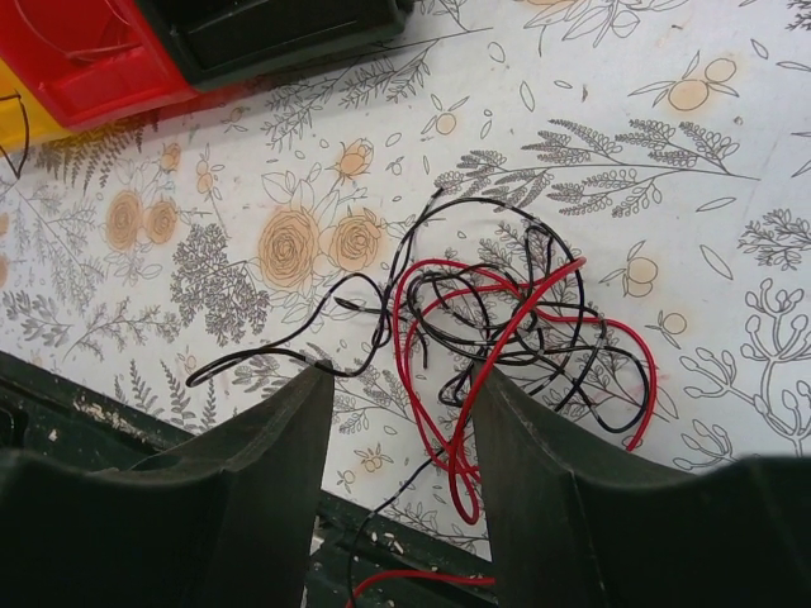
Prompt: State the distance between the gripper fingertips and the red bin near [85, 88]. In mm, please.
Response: 262mm.

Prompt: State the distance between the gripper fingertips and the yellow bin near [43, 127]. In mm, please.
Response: 309mm.

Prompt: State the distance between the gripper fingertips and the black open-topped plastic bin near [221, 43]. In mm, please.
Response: 178mm.

